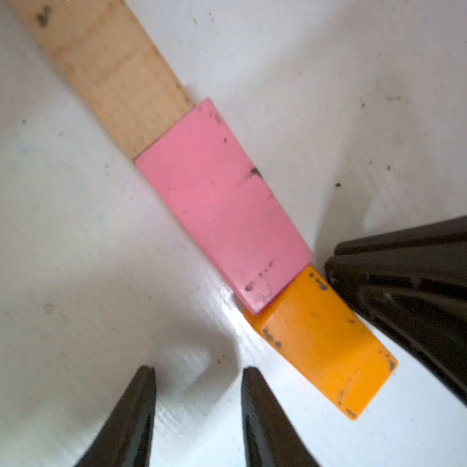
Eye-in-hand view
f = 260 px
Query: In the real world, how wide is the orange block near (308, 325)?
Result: Around 2.8 cm.
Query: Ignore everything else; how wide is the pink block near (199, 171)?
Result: Around 2.8 cm.
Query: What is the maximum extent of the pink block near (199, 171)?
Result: Around 5.9 cm.
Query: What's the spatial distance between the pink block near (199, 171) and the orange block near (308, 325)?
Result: Around 6.2 cm.
